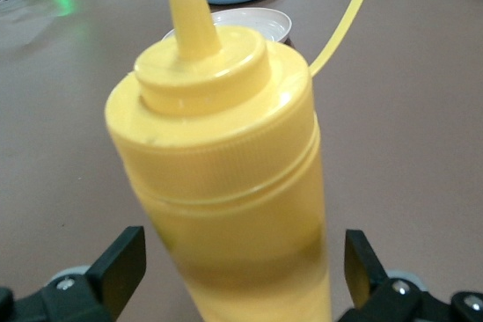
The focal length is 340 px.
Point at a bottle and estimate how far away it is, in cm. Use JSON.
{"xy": [212, 125], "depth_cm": 8.0}
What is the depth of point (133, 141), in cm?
8.2
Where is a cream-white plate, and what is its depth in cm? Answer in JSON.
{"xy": [271, 23], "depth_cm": 54.5}
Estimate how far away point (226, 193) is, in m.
0.086
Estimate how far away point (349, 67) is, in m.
0.421
